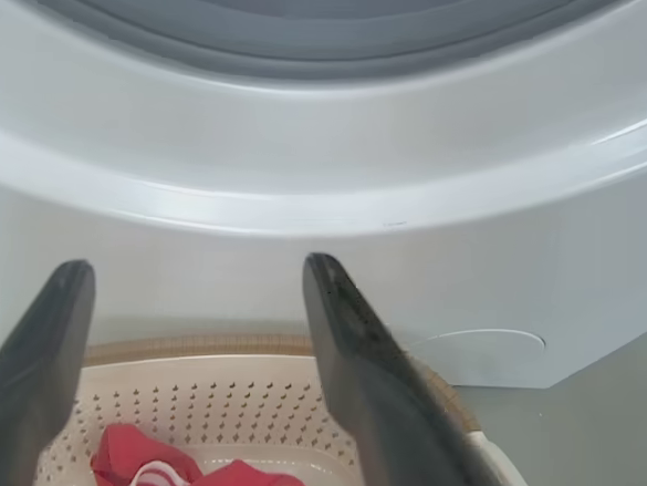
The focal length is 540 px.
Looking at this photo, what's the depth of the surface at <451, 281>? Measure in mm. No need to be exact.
310 mm.
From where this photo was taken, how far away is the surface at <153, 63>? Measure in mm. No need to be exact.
181 mm, roughly.
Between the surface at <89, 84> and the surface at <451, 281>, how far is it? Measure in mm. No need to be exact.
I'd say 213 mm.
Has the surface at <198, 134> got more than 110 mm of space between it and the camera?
Yes.
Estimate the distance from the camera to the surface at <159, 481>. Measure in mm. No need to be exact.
272 mm from the camera.
